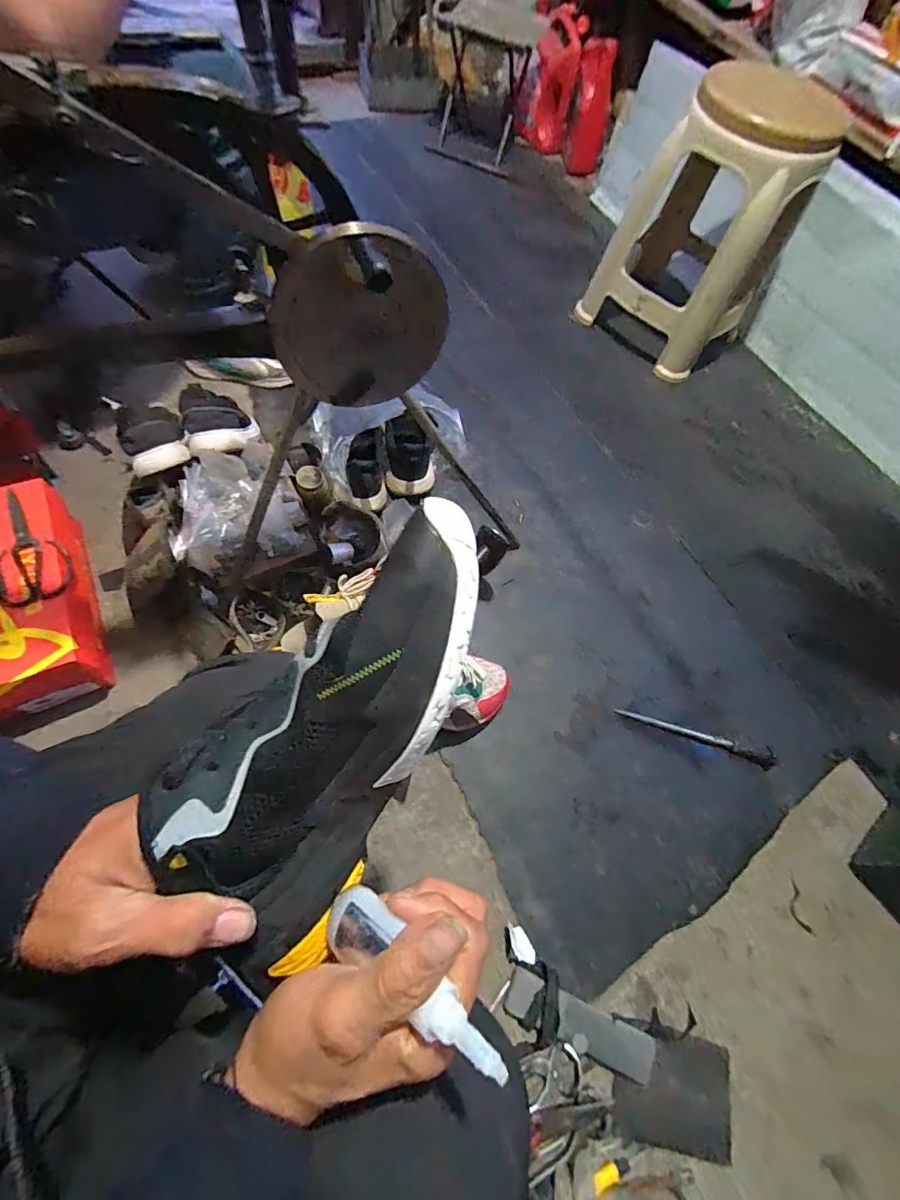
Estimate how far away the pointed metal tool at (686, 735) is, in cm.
75.8
